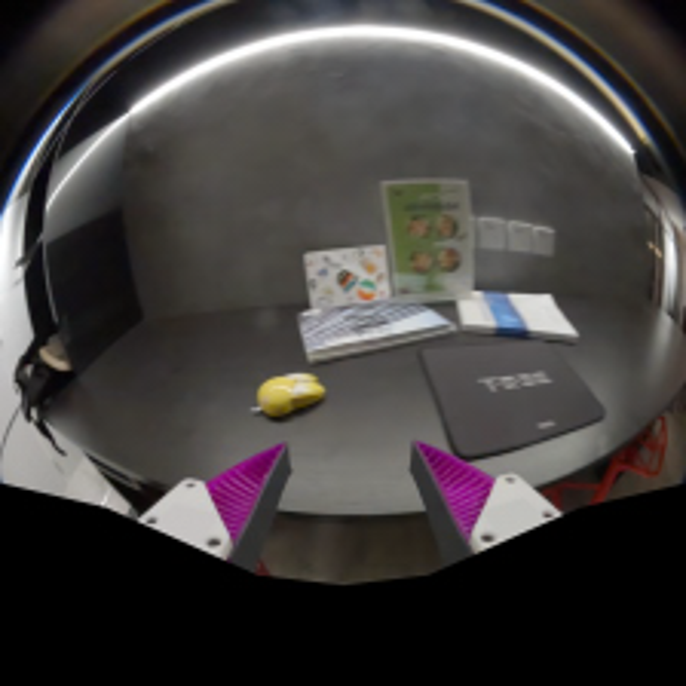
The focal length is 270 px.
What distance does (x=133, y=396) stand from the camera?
0.405 m

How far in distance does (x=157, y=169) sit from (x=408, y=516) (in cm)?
109.1

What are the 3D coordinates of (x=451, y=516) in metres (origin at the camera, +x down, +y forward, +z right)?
(0.064, 0.076, 0.040)

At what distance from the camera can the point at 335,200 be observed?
2.098ft

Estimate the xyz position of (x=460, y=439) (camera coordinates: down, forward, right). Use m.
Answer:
(0.115, 0.280, 0.138)

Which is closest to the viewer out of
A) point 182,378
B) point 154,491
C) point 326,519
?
point 326,519

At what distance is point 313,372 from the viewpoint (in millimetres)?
452

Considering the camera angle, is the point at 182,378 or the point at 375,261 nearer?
the point at 182,378

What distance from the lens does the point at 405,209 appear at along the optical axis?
0.570 meters

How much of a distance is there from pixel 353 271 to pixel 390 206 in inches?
7.75

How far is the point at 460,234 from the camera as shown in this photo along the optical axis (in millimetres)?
579

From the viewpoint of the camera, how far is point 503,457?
249mm

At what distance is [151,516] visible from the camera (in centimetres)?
6.1

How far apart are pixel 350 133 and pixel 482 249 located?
489 millimetres

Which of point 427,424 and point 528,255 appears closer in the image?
point 427,424

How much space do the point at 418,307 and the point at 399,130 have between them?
19.36 inches

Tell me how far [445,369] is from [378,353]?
5.05 inches

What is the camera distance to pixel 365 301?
69.6cm

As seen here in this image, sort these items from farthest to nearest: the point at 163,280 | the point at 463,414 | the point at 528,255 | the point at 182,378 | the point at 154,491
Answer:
the point at 154,491
the point at 163,280
the point at 528,255
the point at 182,378
the point at 463,414

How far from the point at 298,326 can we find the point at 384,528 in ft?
3.062

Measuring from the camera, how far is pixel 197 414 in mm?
364

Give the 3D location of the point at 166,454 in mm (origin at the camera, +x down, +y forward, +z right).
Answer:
(157, 287, -246)

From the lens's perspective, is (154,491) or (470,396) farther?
(154,491)
